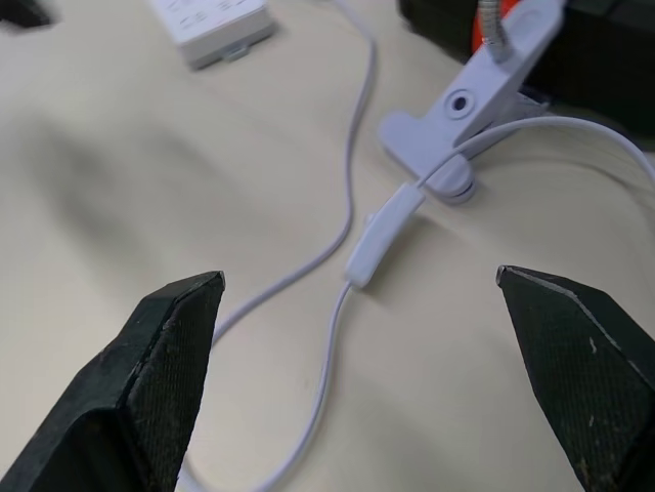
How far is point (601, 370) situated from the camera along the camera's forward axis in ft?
0.215

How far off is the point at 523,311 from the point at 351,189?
0.168 meters

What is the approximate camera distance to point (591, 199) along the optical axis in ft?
0.706

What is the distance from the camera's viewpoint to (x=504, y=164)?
0.238 meters

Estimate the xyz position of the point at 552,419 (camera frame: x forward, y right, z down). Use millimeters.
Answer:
(78, 45, 34)

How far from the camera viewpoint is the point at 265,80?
1.073ft

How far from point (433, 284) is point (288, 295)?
0.249 feet

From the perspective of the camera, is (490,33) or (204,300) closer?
(204,300)

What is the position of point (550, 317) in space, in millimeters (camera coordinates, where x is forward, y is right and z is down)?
(80, 46, 14)

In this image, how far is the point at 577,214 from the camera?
21.2cm

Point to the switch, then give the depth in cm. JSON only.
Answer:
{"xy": [381, 238], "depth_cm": 21.1}

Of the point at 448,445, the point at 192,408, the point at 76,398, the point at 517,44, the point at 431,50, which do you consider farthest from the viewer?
the point at 431,50

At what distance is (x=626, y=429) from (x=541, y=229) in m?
0.170

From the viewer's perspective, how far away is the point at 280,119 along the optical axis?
298mm

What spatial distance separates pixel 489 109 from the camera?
222mm

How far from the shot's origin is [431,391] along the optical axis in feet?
0.584

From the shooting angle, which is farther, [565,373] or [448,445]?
[448,445]

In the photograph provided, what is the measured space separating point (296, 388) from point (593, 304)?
5.63 inches
